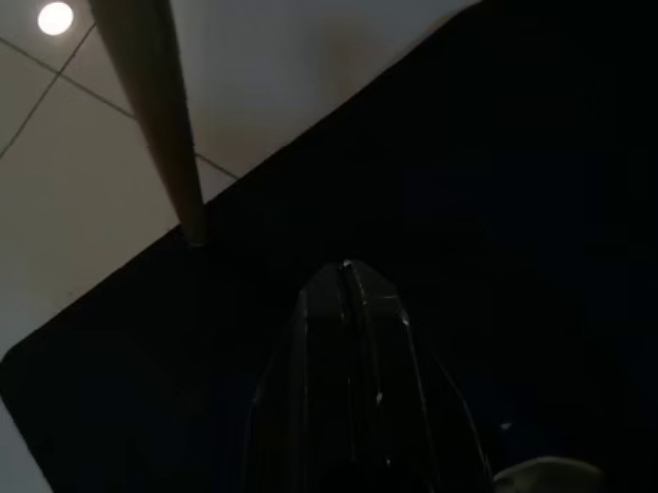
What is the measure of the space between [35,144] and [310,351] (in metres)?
0.78

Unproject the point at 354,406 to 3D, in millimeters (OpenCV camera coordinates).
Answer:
(3, 20, 73)

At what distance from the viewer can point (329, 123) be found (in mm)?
735

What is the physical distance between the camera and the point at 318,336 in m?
0.08

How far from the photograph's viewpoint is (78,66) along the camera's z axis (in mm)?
763

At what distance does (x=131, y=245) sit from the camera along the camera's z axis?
69.0cm

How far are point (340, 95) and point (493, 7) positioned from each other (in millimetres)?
244

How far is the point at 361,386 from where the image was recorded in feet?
0.25

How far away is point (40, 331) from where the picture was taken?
0.68 metres

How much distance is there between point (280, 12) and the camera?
781mm

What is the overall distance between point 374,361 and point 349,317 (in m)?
0.01

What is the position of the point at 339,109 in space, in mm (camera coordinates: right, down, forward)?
(14, -178, 740)

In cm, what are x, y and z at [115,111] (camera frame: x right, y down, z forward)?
(-28.0, -17.8, 73.5)

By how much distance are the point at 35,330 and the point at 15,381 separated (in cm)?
6.3

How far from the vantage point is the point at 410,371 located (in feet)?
0.26

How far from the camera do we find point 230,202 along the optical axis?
0.71m
